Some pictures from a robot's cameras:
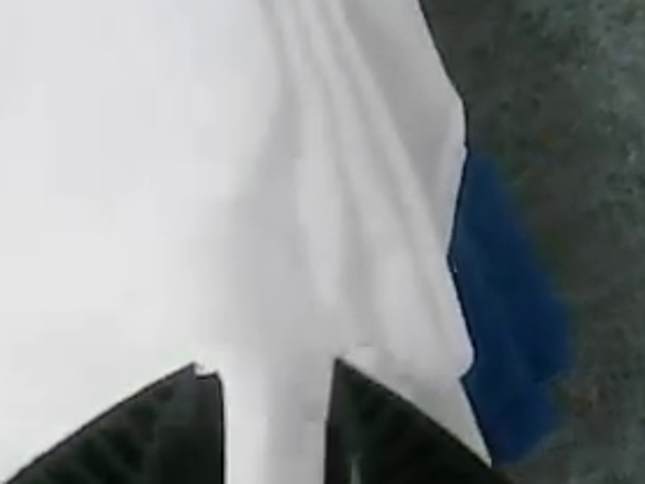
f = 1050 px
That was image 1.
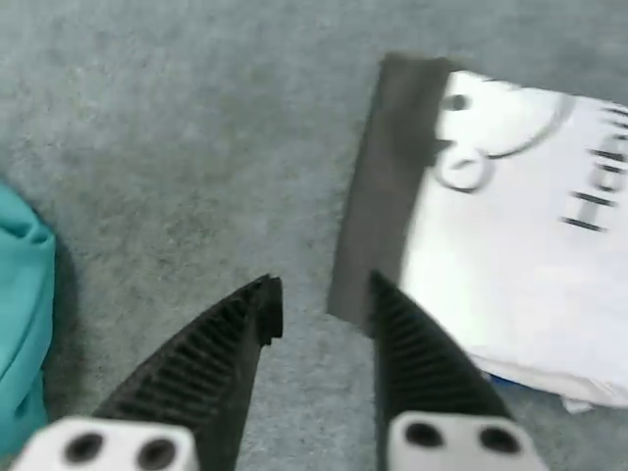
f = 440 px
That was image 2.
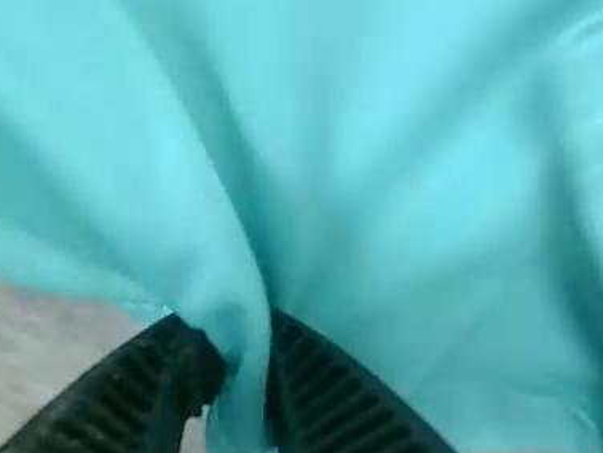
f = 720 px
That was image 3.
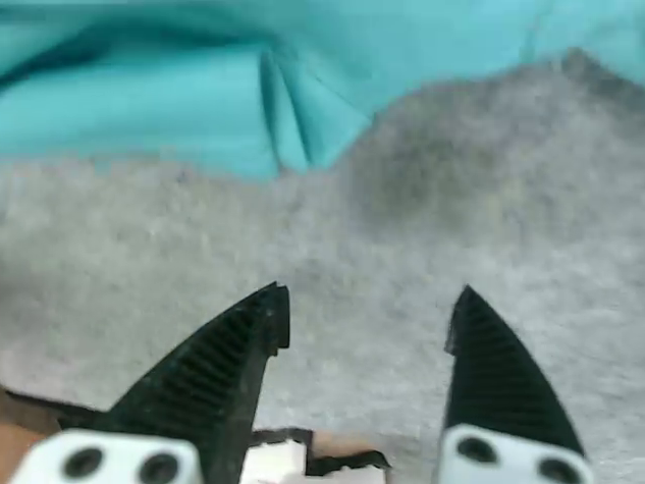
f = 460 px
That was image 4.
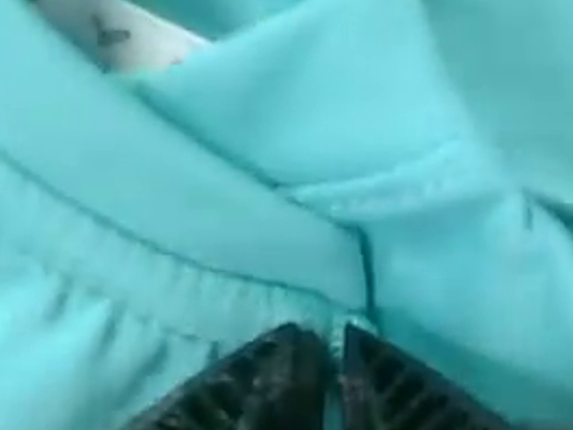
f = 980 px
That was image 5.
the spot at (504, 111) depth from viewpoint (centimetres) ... 13.9
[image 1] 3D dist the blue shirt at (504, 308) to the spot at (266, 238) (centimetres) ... 5.7
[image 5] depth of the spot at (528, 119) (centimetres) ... 13.9
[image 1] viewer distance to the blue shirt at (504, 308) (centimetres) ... 19.9
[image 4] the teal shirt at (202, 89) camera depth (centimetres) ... 10.9
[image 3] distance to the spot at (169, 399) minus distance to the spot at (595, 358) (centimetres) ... -3.3
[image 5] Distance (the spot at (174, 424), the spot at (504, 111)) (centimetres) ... 6.5
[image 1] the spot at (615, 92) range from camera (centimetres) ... 21.1
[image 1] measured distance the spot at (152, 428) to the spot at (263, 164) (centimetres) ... 5.5
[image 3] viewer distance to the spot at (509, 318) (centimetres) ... 13.8
